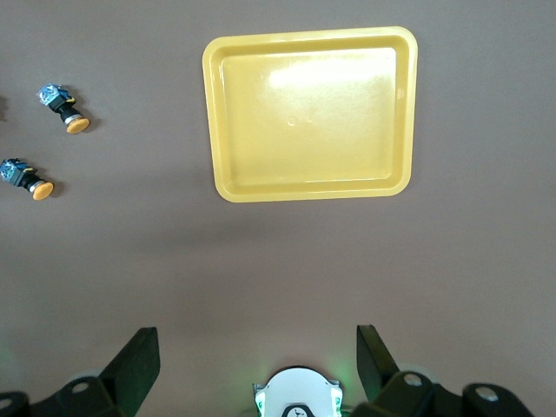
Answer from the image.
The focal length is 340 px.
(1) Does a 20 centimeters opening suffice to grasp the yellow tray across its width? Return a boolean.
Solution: false
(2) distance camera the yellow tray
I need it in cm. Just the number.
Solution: 56.5
